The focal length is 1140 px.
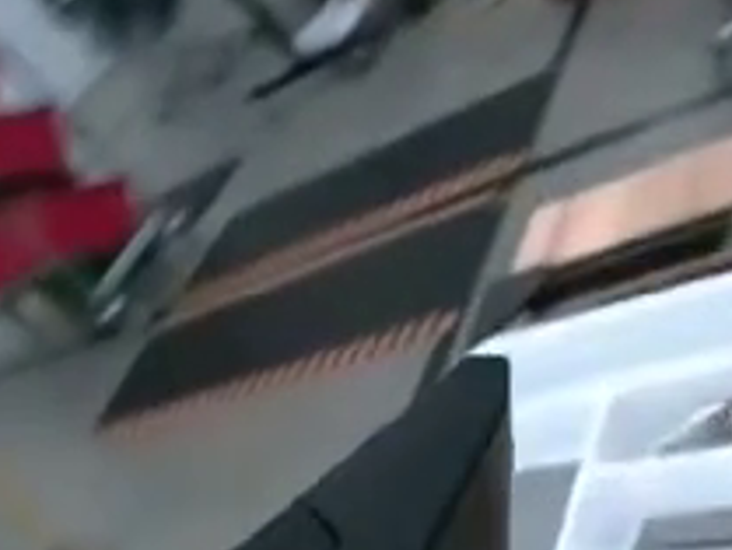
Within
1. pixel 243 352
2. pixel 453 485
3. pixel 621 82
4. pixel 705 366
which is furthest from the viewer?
pixel 243 352

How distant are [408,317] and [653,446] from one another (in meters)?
2.202

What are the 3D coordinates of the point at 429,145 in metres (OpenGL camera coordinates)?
(0.204, 0.399, -3.470)

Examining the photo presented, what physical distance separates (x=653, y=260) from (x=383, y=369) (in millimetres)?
1965

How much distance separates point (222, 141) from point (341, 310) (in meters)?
2.050

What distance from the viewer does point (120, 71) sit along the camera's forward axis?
5246 millimetres

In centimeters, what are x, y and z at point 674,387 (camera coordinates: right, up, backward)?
(16.7, -6.1, -60.0)

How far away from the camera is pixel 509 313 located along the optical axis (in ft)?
2.605

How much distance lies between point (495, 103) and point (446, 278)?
31.12 inches

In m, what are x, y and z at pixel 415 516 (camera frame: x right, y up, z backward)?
(0.003, -0.015, -0.072)

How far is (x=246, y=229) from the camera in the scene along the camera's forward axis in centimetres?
394.3

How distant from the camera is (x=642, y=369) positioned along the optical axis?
0.636m

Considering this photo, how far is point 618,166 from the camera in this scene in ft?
8.573

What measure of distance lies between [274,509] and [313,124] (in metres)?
2.045

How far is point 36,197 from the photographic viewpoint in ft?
12.414

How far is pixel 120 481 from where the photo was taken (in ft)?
10.504

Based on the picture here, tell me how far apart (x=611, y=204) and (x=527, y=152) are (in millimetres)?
2165

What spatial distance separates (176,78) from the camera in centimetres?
537.2

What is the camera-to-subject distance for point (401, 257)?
9.933ft

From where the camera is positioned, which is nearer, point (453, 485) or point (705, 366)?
point (453, 485)

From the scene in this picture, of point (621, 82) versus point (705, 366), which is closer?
point (705, 366)

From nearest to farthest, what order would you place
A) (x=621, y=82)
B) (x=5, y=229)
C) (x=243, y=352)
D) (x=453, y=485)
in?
(x=453, y=485) < (x=621, y=82) < (x=243, y=352) < (x=5, y=229)
